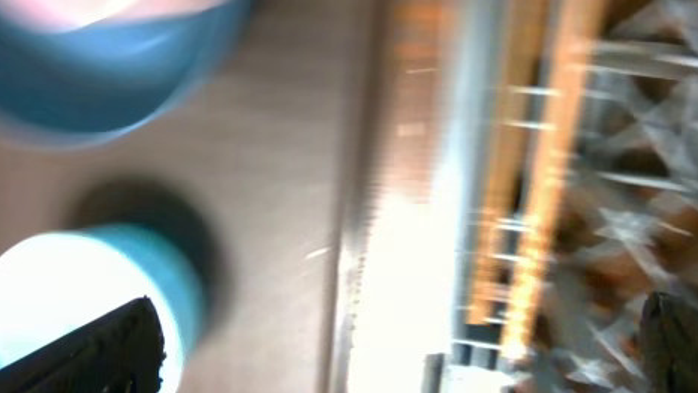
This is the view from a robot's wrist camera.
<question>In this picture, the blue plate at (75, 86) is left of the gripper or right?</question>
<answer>left</answer>
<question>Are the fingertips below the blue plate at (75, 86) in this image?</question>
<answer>yes</answer>
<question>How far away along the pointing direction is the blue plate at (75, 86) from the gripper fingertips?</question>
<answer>0.182 meters</answer>
